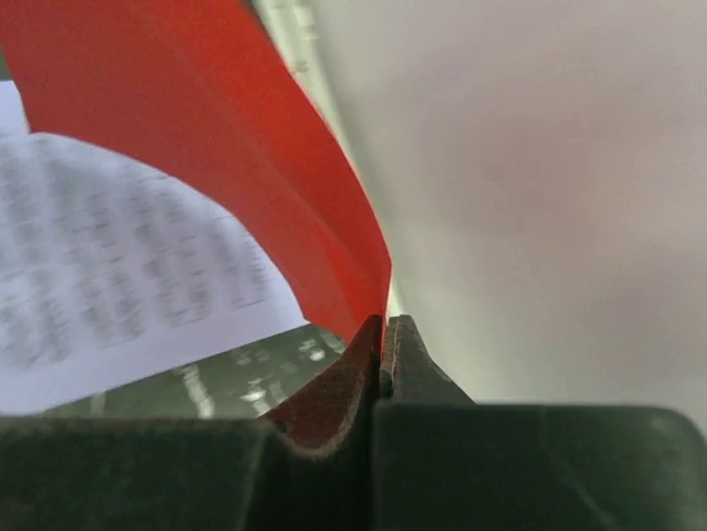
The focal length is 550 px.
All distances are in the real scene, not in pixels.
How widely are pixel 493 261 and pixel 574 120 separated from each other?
4.88 inches

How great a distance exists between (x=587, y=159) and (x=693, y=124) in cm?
6.1

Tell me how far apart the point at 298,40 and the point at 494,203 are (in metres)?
0.23

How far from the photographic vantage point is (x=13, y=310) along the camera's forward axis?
36.9cm

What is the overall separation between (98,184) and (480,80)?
267 millimetres

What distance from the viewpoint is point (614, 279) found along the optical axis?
11.67 inches

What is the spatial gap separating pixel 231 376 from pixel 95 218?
0.477 feet

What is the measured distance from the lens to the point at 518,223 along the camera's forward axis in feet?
1.14

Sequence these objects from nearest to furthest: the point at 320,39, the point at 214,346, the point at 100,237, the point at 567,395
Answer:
the point at 567,395, the point at 100,237, the point at 214,346, the point at 320,39

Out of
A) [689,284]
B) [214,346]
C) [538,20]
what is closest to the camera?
[689,284]

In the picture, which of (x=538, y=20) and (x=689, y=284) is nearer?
(x=689, y=284)

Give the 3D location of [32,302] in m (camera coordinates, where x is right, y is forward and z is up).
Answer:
(-0.204, 0.373, -0.023)

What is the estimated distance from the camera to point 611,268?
0.30 m

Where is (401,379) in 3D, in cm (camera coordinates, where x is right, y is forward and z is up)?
(0.9, 9.5, -2.0)

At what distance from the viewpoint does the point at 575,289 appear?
0.33 meters

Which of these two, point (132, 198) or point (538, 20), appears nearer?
point (538, 20)

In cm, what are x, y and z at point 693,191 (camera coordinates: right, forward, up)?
(16.2, 24.2, 3.5)

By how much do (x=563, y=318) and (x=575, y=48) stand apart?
0.540 feet

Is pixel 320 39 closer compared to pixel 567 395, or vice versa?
pixel 567 395

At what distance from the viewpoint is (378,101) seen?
439 mm

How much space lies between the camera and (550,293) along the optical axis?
13.55 inches

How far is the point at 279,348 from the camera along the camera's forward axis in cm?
43.9

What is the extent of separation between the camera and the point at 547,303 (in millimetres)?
349
